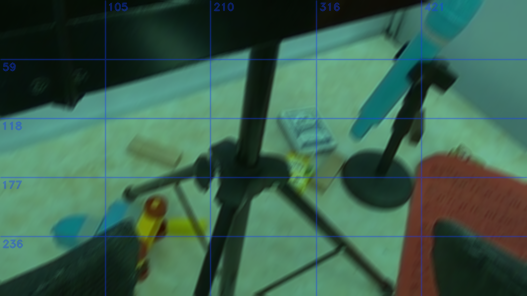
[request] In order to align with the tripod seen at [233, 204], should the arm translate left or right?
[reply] From what I can see, left.
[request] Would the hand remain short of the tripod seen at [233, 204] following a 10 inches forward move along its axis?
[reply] no
